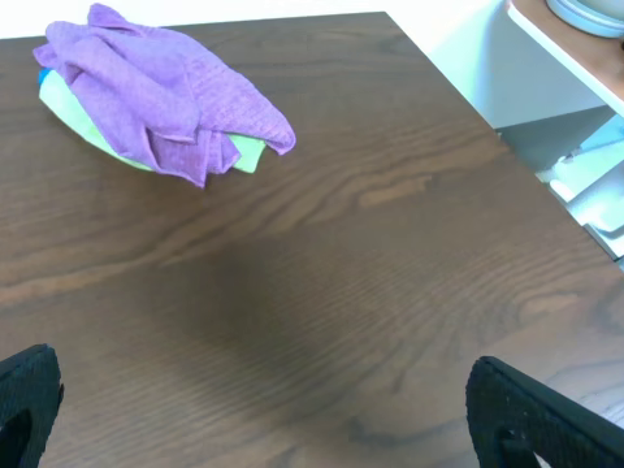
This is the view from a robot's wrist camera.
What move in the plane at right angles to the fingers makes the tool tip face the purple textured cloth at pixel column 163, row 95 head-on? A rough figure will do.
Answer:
Left: 88 millimeters, then up: 27 millimeters.
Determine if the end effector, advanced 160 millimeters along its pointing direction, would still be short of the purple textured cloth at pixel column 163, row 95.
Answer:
Yes.
